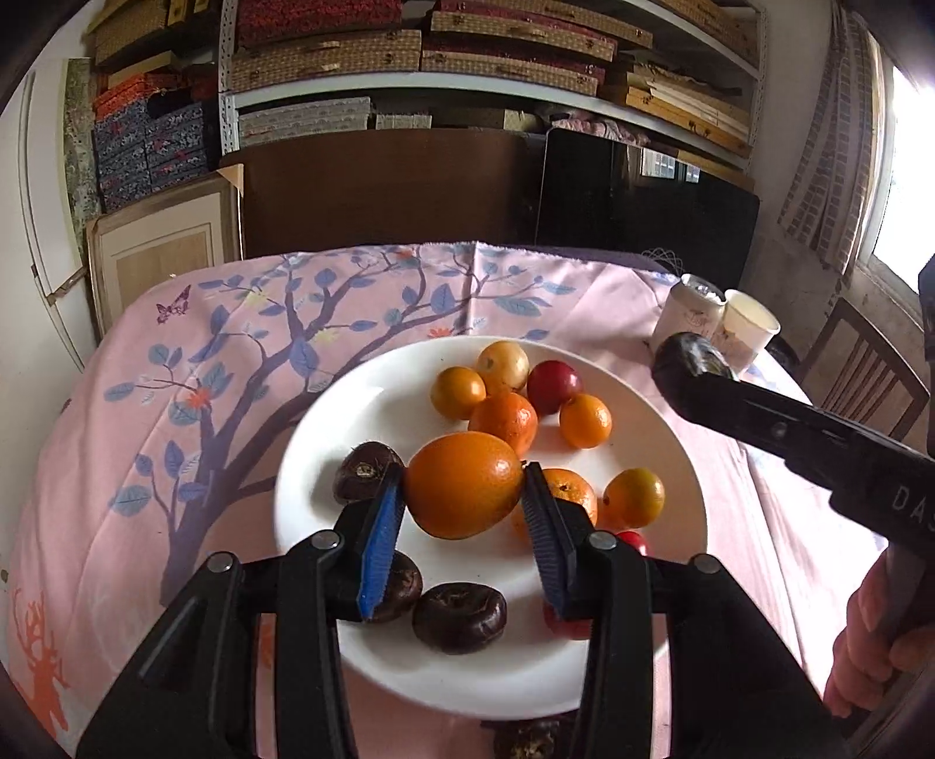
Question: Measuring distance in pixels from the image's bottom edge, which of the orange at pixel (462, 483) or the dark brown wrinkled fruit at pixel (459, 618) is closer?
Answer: The dark brown wrinkled fruit.

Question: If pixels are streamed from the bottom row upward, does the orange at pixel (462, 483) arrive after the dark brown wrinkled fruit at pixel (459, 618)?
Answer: Yes.

